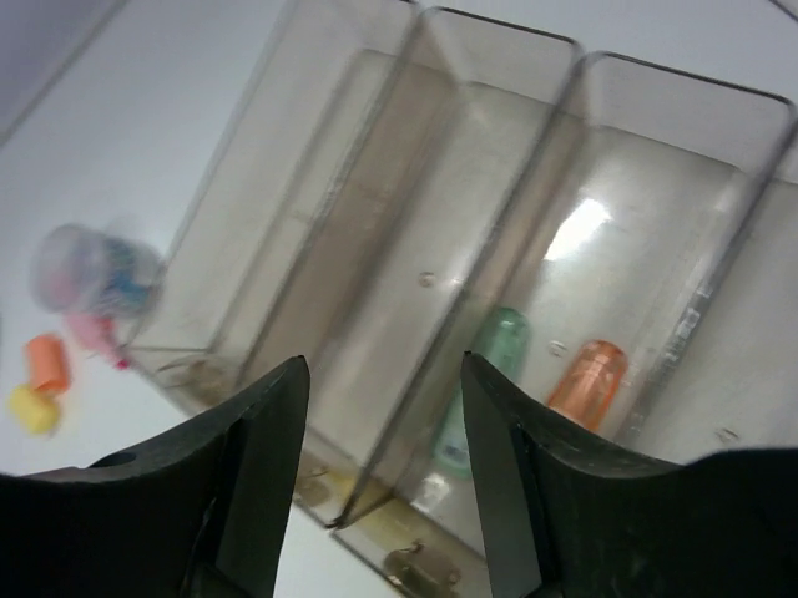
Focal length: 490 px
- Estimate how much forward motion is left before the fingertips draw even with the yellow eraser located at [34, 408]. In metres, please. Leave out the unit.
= 0.091
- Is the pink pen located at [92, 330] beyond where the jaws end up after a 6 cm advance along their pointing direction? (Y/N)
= Y
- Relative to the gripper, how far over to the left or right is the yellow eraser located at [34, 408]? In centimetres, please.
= 26.5 to the left
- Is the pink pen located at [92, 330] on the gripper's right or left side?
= left
